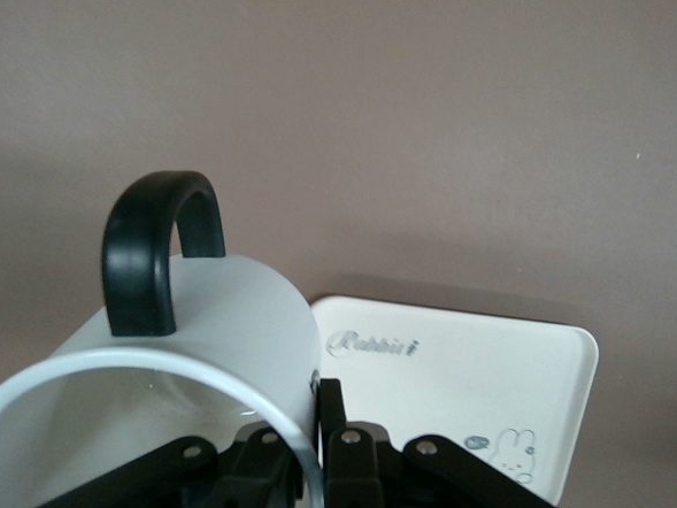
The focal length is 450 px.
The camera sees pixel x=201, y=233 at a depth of 15.8 centimeters.
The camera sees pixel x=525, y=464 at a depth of 46.3 centimeters.
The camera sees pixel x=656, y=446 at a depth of 48.5 centimeters.
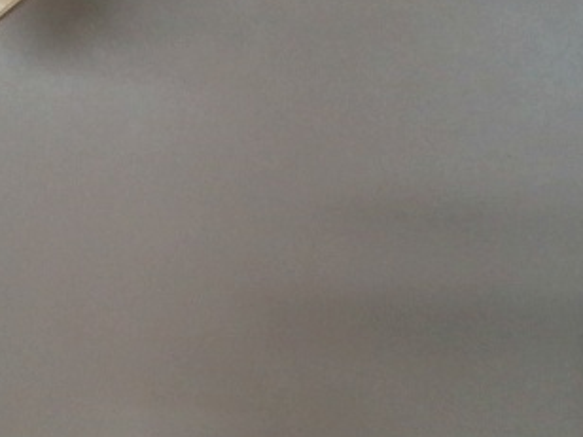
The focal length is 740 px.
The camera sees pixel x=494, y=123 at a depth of 65.2 centimeters.
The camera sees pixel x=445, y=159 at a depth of 65.2 centimeters.
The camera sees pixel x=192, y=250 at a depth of 64.5 centimeters.
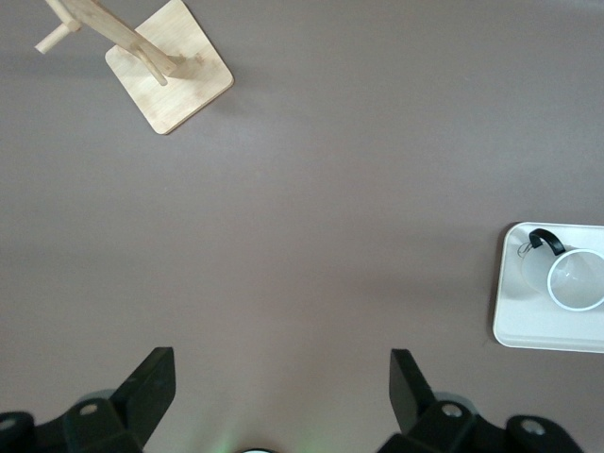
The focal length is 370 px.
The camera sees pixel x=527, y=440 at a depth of 9.2 centimeters.
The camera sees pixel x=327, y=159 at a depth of 61.6 centimeters.
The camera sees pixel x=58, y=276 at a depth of 67.3 centimeters.
